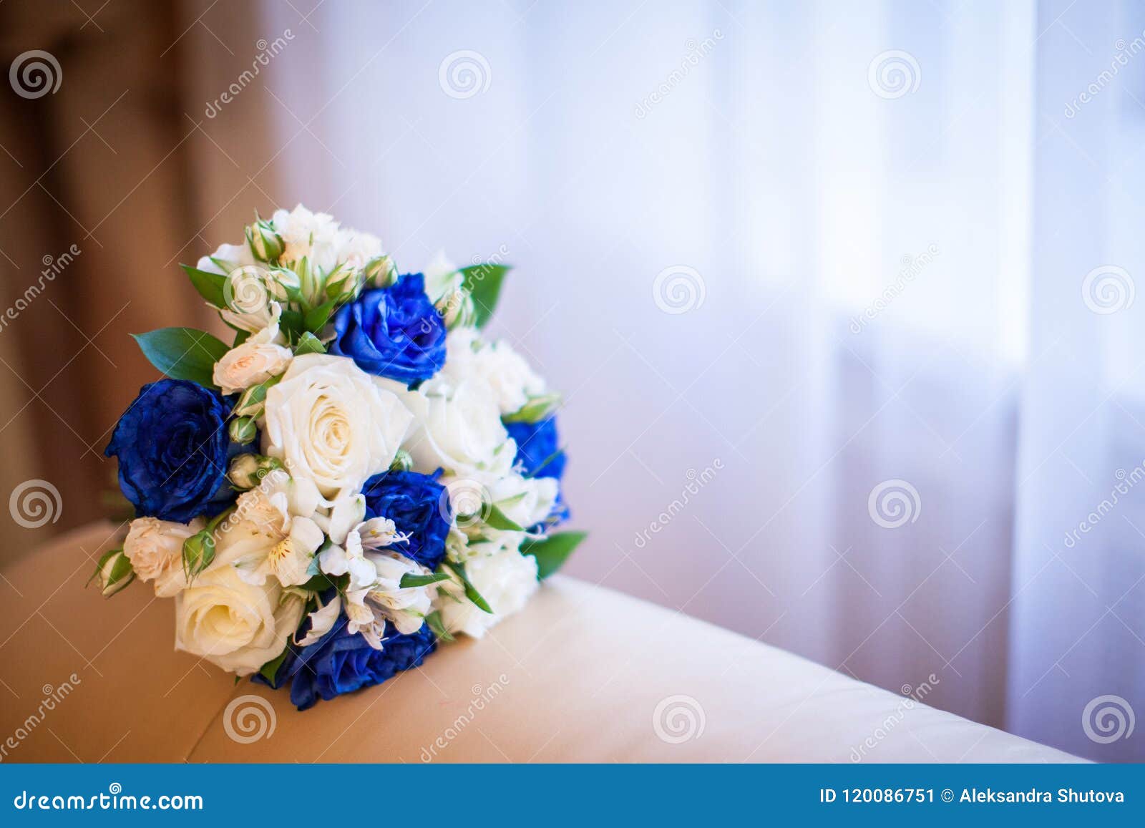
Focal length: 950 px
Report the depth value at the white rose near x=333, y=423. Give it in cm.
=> 40.8
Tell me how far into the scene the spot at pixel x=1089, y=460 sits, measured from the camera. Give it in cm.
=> 53.4
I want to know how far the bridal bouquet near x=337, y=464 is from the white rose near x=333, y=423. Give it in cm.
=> 1.8
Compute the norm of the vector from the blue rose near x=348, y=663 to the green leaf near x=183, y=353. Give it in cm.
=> 16.2
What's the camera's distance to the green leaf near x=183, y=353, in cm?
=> 43.8
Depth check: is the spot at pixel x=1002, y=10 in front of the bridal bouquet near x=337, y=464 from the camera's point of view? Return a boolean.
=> false
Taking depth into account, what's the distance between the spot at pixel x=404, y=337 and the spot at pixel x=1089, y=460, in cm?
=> 38.6
